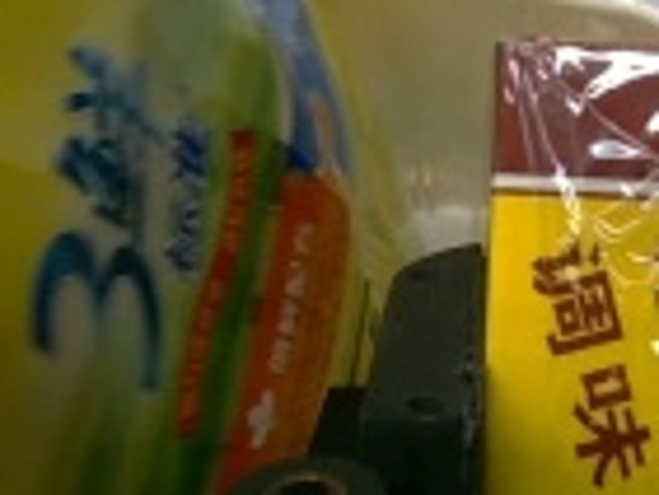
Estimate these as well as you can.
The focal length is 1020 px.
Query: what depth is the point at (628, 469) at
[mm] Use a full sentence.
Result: Seen from the camera, the point at (628, 469) lies at a depth of 82 mm.
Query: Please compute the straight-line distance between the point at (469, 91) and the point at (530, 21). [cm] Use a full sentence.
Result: Measured in 3D, the distance from the point at (469, 91) to the point at (530, 21) is 3.0 cm.
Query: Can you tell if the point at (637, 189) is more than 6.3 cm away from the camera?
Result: yep
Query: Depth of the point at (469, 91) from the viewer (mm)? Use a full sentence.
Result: The z-distance from the camera to the point at (469, 91) is 211 mm.
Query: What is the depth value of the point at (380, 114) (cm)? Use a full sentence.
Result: The z-distance from the camera to the point at (380, 114) is 22.8 cm.
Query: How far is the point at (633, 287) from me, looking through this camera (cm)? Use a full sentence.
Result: Looking through the camera, the point at (633, 287) is about 8.4 cm away.
